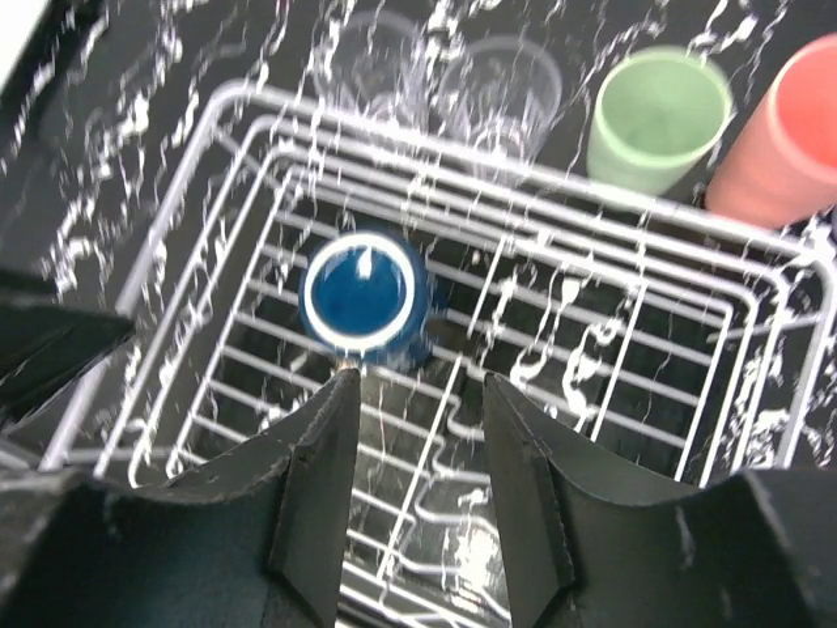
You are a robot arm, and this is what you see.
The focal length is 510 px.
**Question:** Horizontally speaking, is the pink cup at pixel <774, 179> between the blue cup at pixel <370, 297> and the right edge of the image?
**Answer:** yes

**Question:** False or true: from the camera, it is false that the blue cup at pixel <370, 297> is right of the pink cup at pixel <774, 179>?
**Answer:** true

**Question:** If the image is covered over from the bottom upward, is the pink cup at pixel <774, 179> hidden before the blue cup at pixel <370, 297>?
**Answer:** no

